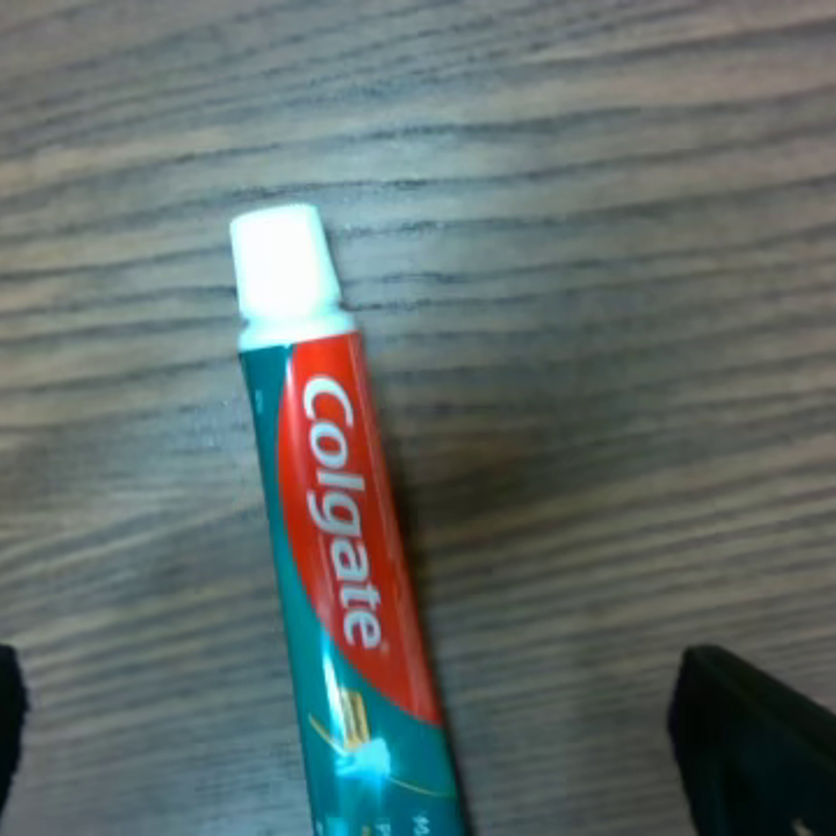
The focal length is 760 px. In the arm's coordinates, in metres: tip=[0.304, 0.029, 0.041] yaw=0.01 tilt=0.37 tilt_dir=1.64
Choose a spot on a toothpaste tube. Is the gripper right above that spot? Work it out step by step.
Toothpaste tube: pixel (377, 762)
Where the gripper would land: (341, 610)
Gap right in the picture ≈ 0.007 m
Gap up in the picture ≈ -0.026 m
Picture right, in the arm's axes = (cos(yaw), sin(yaw)) = (cos(0.01), sin(0.01)) = (1.000, 0.010)
Picture up, in the arm's axes = (-sin(yaw), cos(yaw)) = (-0.010, 1.000)
Move = gap right × picture right + gap up × picture up = 0.007 × (1.000, 0.010) + (-0.026) × (-0.010, 1.000) = (0.007, -0.026) m
Goal = tip + move = (0.304, 0.029) + (0.007, -0.026) = (0.311, 0.003) m
Length of the move = √(0.007² + (-0.026)²) = 0.027 m
Lined up (within 0.02 m)? 0.027 ≥ 0.02, so no
